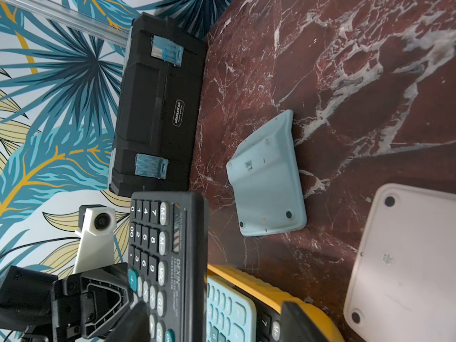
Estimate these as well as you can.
1. Relative to my gripper, is the calculator at [169, 216] on the left or the right?
For the calculator at [169, 216], it's left.
2. how much further does the gripper need to advance to be level with the calculator at [169, 216]
Approx. 3.2 inches.
